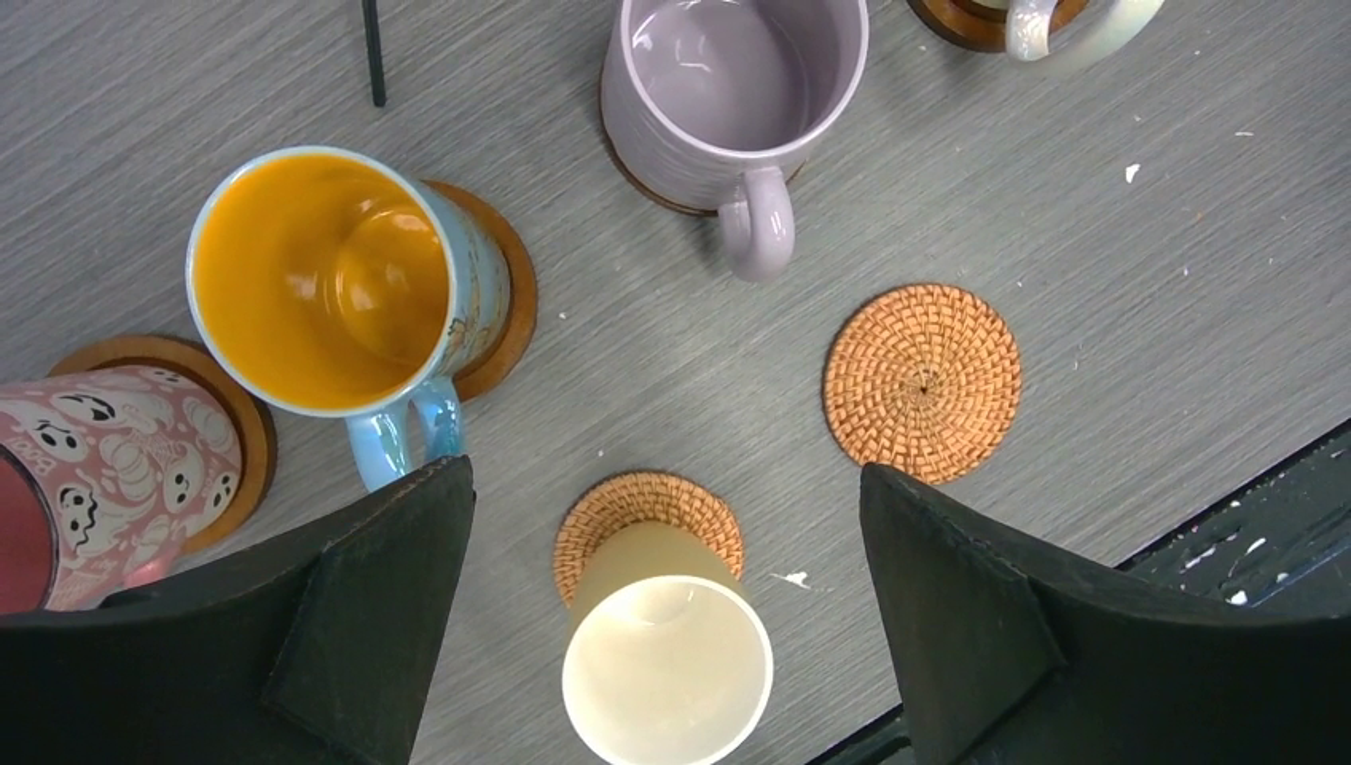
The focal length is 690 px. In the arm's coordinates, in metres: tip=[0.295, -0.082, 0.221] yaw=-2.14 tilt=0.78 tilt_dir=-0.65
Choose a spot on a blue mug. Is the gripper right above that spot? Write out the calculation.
Blue mug: at (349, 286)
Going straight down, the gripper lands at: (639, 384)
Gap right in the image: about -0.135 m
Gap up in the image: about 0.049 m
Image right, in the arm's axes = (cos(yaw), sin(yaw)) = (cos(-2.14), sin(-2.14)) = (-0.539, -0.842)
Image up, in the arm's axes = (-sin(yaw), cos(yaw)) = (0.842, -0.539)
Move = gap right * image right + gap up * image up = -0.135 * (-0.539, -0.842) + 0.049 * (0.842, -0.539) = (0.114, 0.087) m
New position = tip + move = (0.295, -0.082) + (0.114, 0.087) = (0.409, 0.005) m
Distance to move = sqrt(0.114^2 + 0.087^2) = 0.143 m
Lined up (within 0.02 m)? 0.143 >= 0.02, so no
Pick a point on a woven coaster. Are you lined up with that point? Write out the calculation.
Woven coaster: at (921, 389)
Going straight down, the gripper lands at: (639, 384)
Gap right in the image: about 0.149 m
Gap up in the image: about -0.004 m
Image right, in the arm's axes = (cos(yaw), sin(yaw)) = (cos(-2.14), sin(-2.14)) = (-0.539, -0.842)
Image up, in the arm's axes = (-sin(yaw), cos(yaw)) = (0.842, -0.539)
Move = gap right * image right + gap up * image up = 0.149 * (-0.539, -0.842) + (-0.004) * (0.842, -0.539) = (-0.084, -0.123) m
New position = tip + move = (0.295, -0.082) + (-0.084, -0.123) = (0.211, -0.205) m
Distance to move = sqrt((-0.084)^2 + (-0.123)^2) = 0.149 m
Lined up (within 0.02 m)? 0.149 >= 0.02, so no
